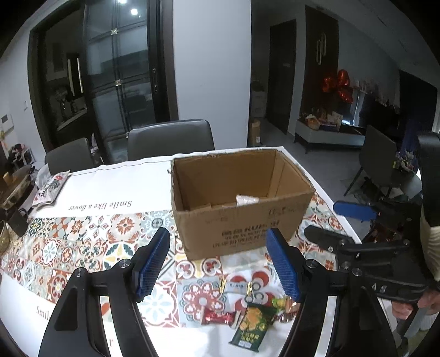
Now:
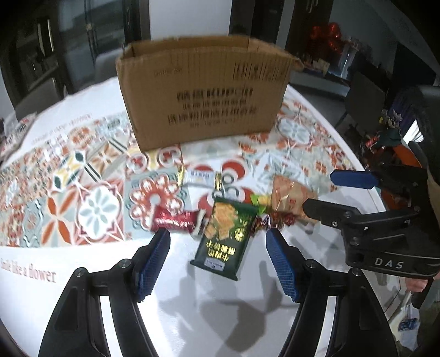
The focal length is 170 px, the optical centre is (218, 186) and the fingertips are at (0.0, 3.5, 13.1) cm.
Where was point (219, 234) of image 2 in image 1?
[249, 327]
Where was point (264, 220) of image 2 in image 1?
[280, 315]
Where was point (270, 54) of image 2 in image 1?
[296, 196]
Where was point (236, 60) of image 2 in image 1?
[269, 207]
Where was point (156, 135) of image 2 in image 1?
[202, 253]
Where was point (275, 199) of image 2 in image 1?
[288, 304]
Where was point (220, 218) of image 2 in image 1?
[250, 317]
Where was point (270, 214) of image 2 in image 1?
[284, 312]
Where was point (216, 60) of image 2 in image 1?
[254, 210]
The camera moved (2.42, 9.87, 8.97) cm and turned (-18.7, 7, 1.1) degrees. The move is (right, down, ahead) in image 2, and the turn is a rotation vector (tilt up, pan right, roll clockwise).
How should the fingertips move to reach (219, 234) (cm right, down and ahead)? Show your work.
Same point in image 1: (249, 327)
Lens distortion: too large to triangulate
Depth by eye ≈ 17.5 cm
Right of the camera ≈ 0.1 cm
Down from the camera ≈ 5.1 cm
From the fingertips = (right, down, depth) - fingertips = (0.1, 5.1, 17.5) - (0.0, 3.5, 13.1) = (0.1, 1.6, 4.4) cm
Between the fingers? no
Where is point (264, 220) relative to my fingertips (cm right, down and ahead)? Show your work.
Same point in image 1: (280, 315)
Lens distortion: too large to triangulate
Depth by eye ≈ 19.1 cm
Right of the camera ≈ 5.5 cm
Down from the camera ≈ 3.9 cm
From the fingertips = (right, down, depth) - fingertips = (5.5, 3.9, 19.1) - (0.0, 3.5, 13.1) = (5.5, 0.4, 6.0) cm
Between the fingers? no
